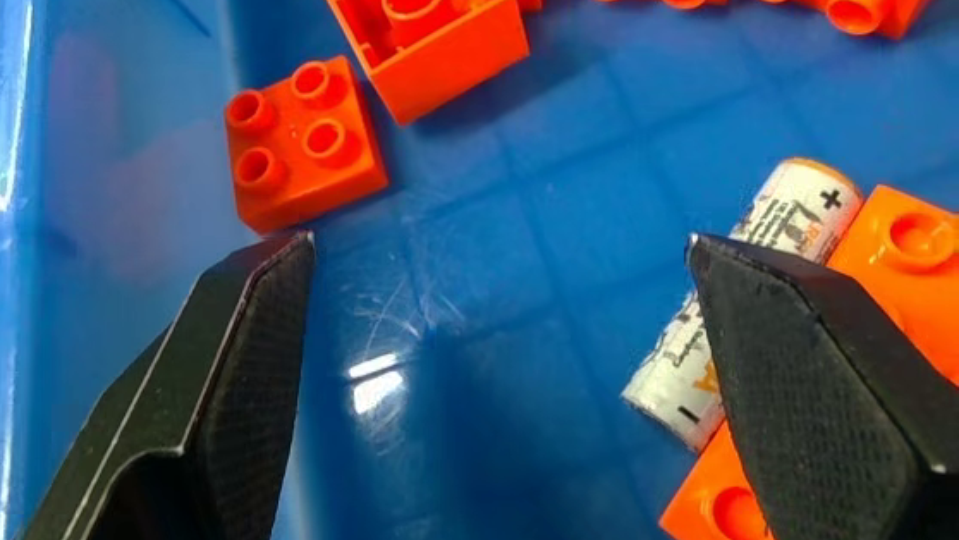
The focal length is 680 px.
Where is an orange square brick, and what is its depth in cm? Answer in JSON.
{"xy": [303, 150], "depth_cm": 13.9}
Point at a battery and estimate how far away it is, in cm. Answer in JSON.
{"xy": [805, 207], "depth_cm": 10.8}
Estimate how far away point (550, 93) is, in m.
0.138
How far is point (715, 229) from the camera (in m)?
0.119
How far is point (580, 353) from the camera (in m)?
0.117
